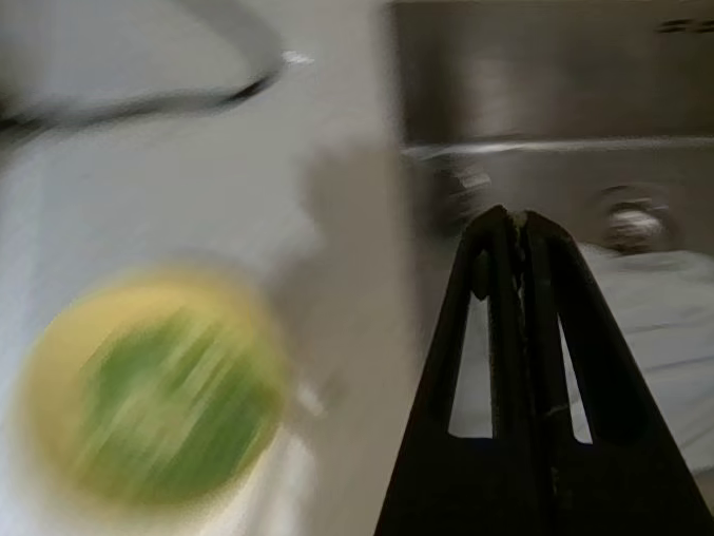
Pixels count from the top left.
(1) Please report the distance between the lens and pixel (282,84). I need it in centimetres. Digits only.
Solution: 42.1
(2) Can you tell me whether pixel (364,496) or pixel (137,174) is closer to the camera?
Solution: pixel (364,496)
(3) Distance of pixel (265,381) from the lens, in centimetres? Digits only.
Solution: 34.4
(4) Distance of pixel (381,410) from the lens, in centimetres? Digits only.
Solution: 35.9
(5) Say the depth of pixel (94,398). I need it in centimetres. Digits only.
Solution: 36.0
